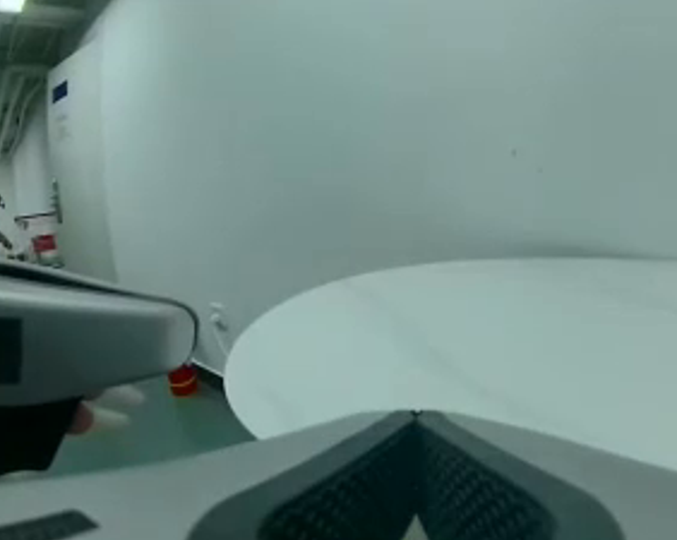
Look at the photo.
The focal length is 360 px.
the surface at column 608, row 87 depth from viewpoint:
50.4 cm
the surface at column 610, row 440 camera distance:
19.2 cm
lens-to-surface at column 150, row 15 distance:
154.3 cm
sensor-to-surface at column 608, row 39 distance:
47.7 cm
